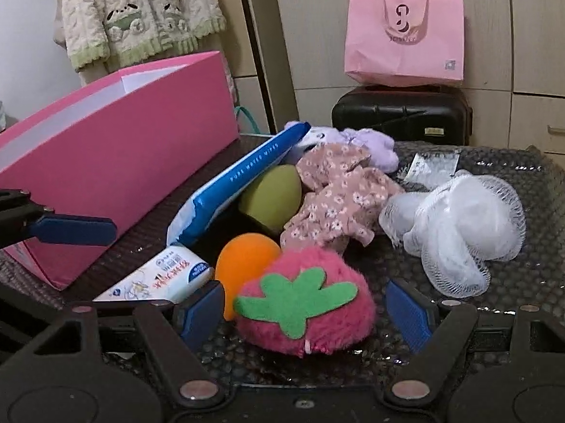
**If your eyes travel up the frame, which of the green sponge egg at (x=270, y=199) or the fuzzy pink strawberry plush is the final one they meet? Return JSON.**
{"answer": "the green sponge egg"}

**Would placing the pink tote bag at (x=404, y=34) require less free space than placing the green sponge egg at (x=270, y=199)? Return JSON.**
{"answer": "no"}

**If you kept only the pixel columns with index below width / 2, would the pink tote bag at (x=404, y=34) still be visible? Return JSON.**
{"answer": "no"}

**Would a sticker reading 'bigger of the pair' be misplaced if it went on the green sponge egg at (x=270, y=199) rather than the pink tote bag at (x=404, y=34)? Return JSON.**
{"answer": "yes"}

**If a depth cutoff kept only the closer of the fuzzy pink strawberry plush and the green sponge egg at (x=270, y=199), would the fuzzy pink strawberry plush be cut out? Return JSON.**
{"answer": "no"}

